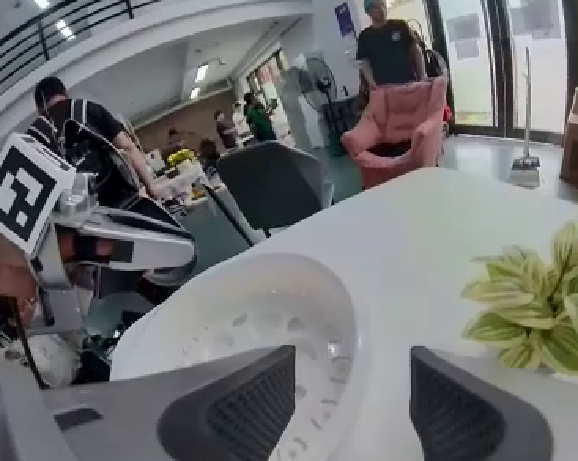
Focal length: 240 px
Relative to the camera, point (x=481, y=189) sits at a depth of 10.6 inches.
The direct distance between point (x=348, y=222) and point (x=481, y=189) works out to 8.1 inches.
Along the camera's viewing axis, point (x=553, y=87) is 46.3 inches out.
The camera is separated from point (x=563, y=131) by 50.2 inches.
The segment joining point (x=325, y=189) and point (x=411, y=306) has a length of 34.8 inches.
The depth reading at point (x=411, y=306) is 7.0 inches.
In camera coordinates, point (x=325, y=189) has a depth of 40.4 inches.
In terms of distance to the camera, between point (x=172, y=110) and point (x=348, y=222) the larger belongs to point (x=172, y=110).
